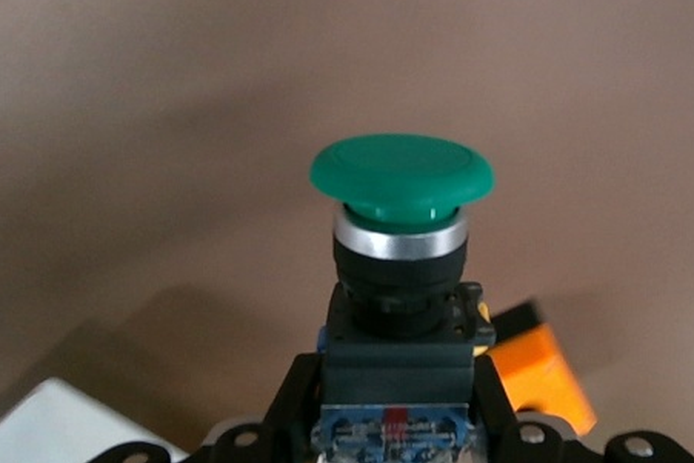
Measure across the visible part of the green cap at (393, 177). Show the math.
Physical size: about 3.7 cm
Edge pixels: (312, 165), (490, 193)
Apparent size = sqrt((490 - 312)^2 + (193 - 165)^2) = 180 px
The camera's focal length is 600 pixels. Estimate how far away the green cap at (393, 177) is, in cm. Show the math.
Depth = focal length * physical size / apparent size = 600 * 3.7 / 180 = 12.3 cm
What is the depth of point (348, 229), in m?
0.122
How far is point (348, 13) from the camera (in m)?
0.336
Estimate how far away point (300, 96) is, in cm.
35.5
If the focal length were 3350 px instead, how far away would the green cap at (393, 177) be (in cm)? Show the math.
Depth = focal length * physical size / apparent size = 3350 * 3.7 / 180 = 68.9 cm
